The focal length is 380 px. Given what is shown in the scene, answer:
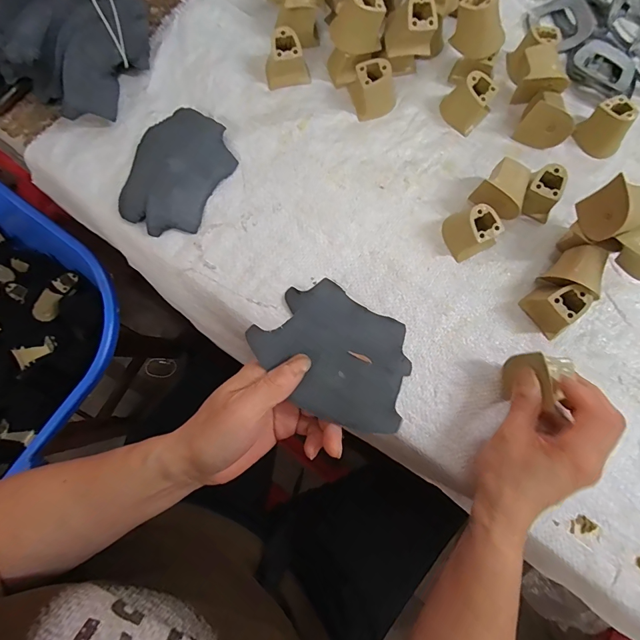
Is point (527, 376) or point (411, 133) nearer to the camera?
point (527, 376)

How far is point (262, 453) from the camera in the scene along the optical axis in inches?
11.24

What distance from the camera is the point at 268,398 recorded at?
0.774 feet

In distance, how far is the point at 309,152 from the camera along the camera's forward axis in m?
0.376

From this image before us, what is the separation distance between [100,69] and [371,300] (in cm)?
33.5

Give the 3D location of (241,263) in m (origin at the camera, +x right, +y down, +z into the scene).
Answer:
(-0.073, -0.053, 0.349)

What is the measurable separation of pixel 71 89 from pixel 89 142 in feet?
0.143

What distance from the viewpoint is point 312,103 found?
387 millimetres

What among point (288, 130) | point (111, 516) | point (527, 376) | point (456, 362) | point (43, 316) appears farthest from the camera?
point (43, 316)

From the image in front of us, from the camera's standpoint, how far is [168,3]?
0.414 meters

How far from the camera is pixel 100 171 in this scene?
14.18 inches

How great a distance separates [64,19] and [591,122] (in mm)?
498

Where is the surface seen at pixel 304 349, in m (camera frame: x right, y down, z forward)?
(-0.011, 0.020, 0.254)

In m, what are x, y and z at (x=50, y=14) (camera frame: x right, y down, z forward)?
(-0.237, -0.268, 0.330)

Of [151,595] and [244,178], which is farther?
[244,178]

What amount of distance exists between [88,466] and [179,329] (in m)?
0.852

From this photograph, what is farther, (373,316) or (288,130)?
(288,130)

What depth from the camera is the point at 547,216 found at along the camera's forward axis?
367mm

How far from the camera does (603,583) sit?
0.304m

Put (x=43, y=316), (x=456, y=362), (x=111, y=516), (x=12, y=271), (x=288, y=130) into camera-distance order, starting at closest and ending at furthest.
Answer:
1. (x=111, y=516)
2. (x=456, y=362)
3. (x=288, y=130)
4. (x=43, y=316)
5. (x=12, y=271)

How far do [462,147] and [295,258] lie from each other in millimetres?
208

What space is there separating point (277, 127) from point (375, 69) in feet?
0.355

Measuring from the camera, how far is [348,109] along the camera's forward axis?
38.9 cm
